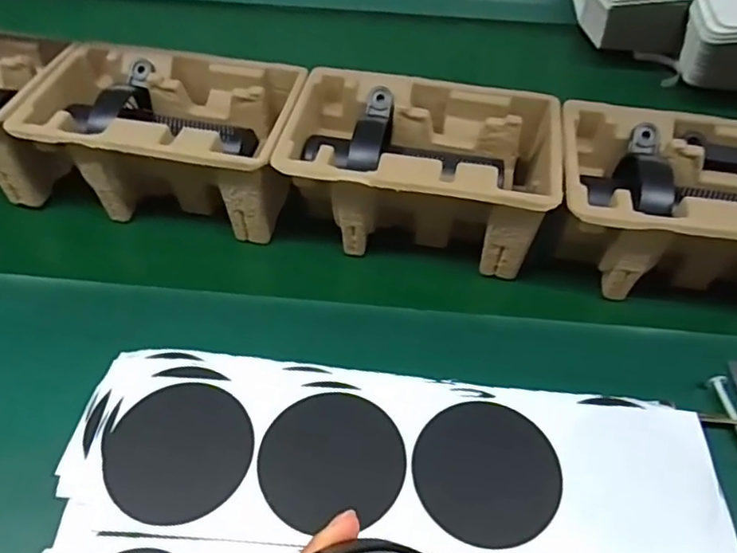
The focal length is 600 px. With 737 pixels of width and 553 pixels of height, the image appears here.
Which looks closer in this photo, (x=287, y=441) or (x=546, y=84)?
(x=287, y=441)

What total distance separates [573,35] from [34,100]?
653mm

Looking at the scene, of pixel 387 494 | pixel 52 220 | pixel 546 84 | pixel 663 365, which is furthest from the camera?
pixel 546 84

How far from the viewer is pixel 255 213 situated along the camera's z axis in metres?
0.528

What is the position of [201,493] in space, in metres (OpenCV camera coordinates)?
(-0.106, 0.137, 0.382)

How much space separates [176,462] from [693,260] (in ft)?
1.424

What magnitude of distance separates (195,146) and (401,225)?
19.1 cm

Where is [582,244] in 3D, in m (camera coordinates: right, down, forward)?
(0.186, -0.028, 0.526)

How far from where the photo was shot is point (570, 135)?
0.500 m

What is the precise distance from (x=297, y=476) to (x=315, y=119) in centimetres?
32.0

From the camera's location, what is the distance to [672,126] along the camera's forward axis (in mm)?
513

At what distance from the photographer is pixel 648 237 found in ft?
1.496

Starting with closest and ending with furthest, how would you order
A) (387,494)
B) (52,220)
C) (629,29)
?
(387,494)
(52,220)
(629,29)

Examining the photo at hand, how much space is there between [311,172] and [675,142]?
11.75 inches

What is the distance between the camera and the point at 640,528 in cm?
36.6

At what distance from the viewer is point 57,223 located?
61.7cm

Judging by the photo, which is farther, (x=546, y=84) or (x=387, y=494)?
(x=546, y=84)

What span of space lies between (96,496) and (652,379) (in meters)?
0.406

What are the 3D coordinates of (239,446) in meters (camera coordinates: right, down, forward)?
(-0.085, 0.112, 0.399)

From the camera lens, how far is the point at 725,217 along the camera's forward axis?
439 mm

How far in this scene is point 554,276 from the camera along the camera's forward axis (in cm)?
54.7

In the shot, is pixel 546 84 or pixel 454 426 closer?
pixel 454 426

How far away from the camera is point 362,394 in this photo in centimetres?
42.8
